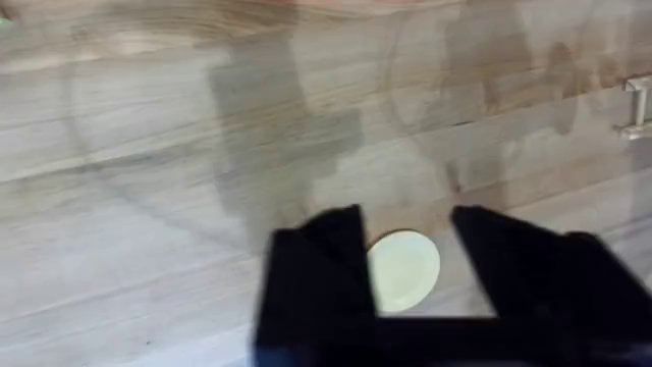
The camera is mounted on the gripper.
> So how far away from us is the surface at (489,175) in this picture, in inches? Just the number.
19.3
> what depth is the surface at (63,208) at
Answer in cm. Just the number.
36.7
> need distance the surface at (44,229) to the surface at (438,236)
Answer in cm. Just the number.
44.9
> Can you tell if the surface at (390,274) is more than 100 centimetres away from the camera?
no
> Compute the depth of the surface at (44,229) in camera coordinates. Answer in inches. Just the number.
14.4
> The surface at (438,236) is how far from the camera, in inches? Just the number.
19.4
